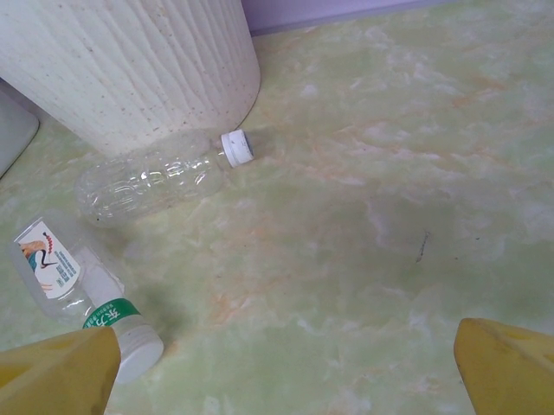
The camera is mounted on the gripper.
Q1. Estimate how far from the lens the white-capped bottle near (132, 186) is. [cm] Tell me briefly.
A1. In this image, the depth of the white-capped bottle near (132, 186) is roughly 29.5 cm.

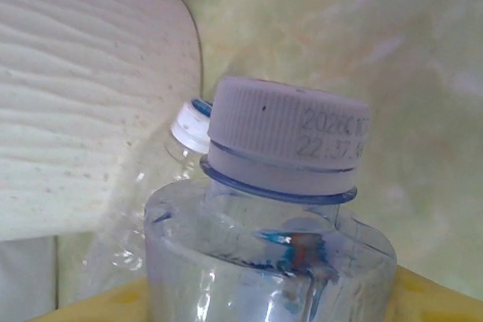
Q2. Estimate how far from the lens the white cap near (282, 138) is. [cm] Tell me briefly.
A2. In this image, the depth of the white cap near (282, 138) is roughly 7.6 cm.

